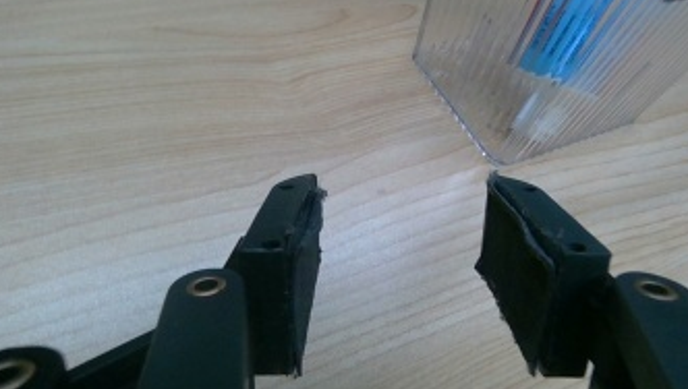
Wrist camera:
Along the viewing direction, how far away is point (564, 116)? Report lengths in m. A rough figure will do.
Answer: 0.18 m
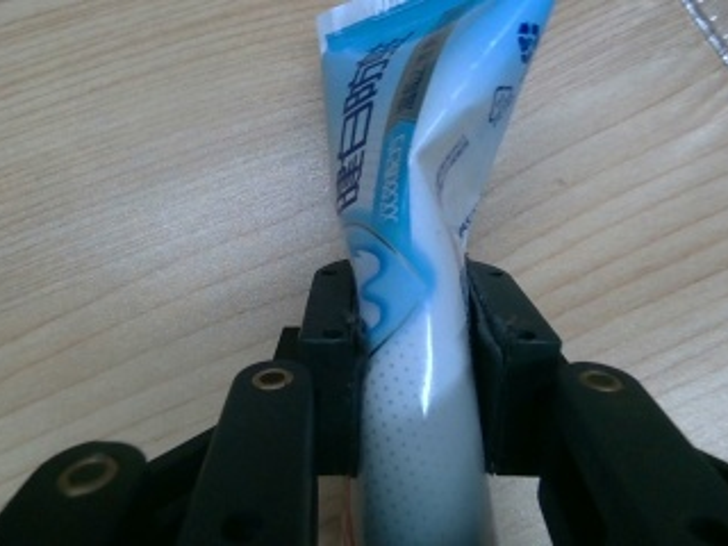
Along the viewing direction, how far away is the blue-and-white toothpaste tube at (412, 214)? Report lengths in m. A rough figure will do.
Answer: 0.08 m
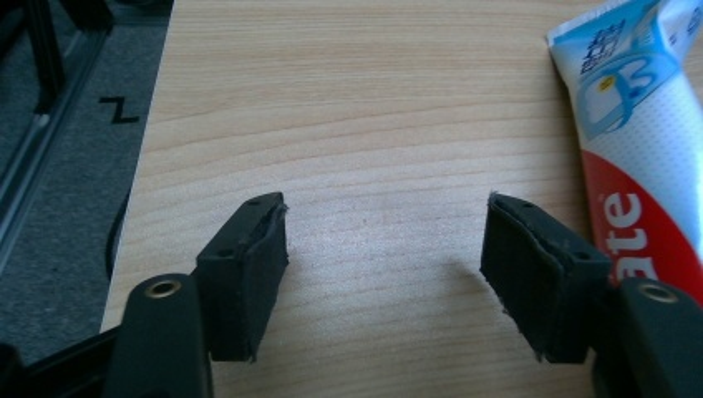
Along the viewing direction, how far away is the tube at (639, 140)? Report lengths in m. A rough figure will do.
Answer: 0.10 m
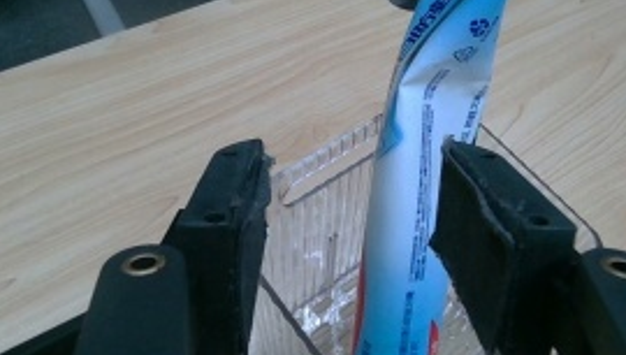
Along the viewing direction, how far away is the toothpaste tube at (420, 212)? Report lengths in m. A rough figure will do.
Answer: 0.19 m
